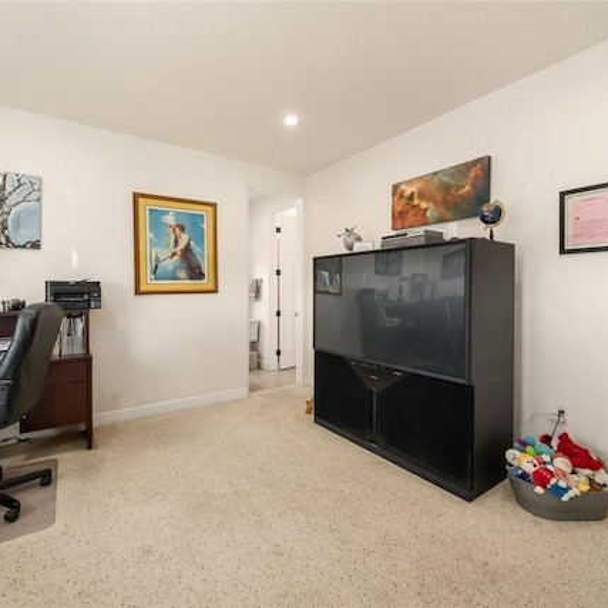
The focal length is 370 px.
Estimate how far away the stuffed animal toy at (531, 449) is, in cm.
212.1
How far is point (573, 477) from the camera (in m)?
1.952
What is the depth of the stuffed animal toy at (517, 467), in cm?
208.8
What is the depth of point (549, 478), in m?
1.929
